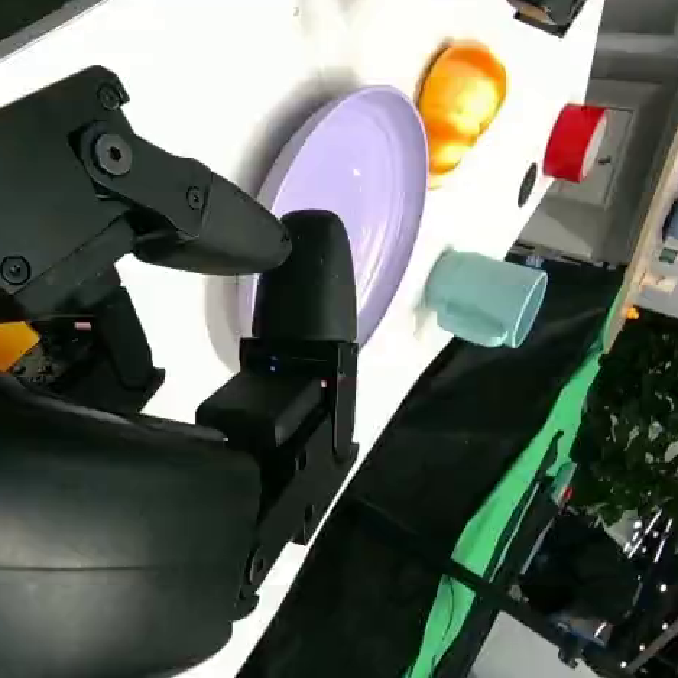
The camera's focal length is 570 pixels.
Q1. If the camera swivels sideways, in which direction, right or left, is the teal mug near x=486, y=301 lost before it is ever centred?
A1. Left.

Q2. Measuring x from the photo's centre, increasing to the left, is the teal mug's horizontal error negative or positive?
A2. Negative.

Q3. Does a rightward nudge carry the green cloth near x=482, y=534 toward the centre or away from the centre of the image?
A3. Away from the centre.

